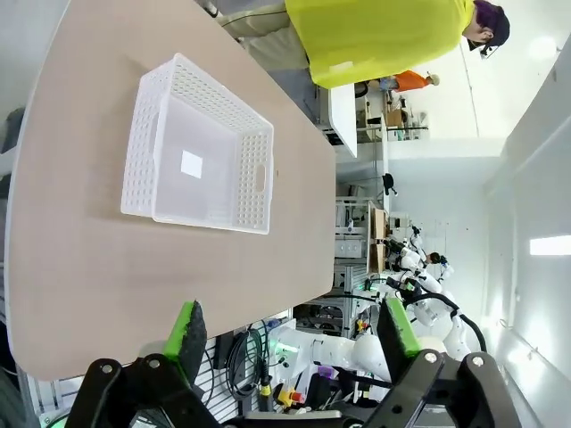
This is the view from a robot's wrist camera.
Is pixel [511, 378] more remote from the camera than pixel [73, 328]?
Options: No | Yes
Yes
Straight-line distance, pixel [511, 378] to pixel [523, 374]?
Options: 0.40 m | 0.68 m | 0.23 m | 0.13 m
0.23 m
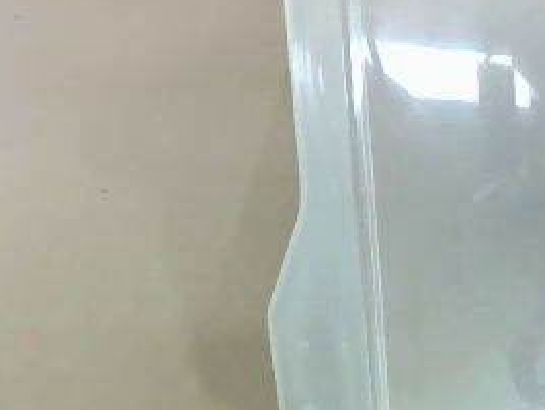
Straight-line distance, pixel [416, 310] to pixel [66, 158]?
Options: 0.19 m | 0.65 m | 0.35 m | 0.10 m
0.10 m
